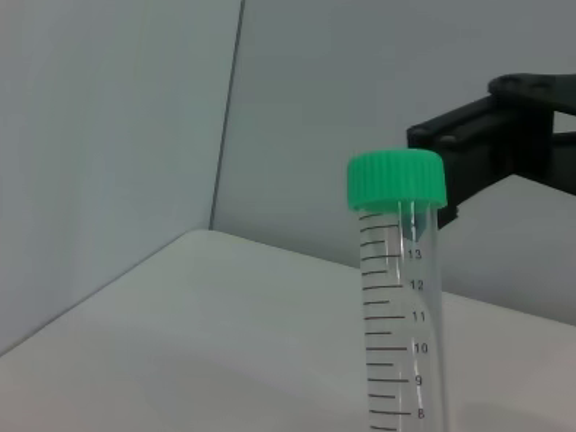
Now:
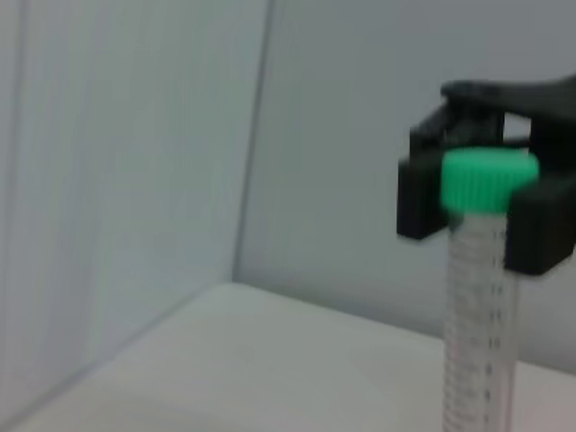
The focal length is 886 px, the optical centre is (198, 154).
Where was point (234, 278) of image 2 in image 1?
[210, 225]
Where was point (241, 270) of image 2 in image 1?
[217, 217]
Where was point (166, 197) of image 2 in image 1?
[141, 139]
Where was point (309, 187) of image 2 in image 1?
[290, 131]
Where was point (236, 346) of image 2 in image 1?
[213, 293]
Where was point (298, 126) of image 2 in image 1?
[278, 67]
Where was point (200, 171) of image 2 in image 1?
[176, 112]
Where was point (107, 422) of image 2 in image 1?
[78, 370]
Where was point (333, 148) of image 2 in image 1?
[314, 90]
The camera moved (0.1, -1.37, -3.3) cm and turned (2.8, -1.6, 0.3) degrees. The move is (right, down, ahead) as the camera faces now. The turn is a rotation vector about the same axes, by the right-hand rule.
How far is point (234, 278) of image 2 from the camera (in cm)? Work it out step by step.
Match in image 1: (210, 225)
Lens distortion: small
Without the rotation = (210, 225) rotated by (-2.8, 1.6, -0.3) degrees = (235, 269)
Parallax in y = 269 - 278 = -9 px, too small to triangulate
Estimated depth ≈ 89.4 cm
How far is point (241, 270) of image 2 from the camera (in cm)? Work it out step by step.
Match in image 1: (217, 217)
Lens distortion: small
Without the rotation = (217, 217) rotated by (-2.8, 1.6, -0.3) degrees = (242, 261)
Parallax in y = 261 - 270 = -9 px, too small to triangulate
Estimated depth ≈ 89.3 cm
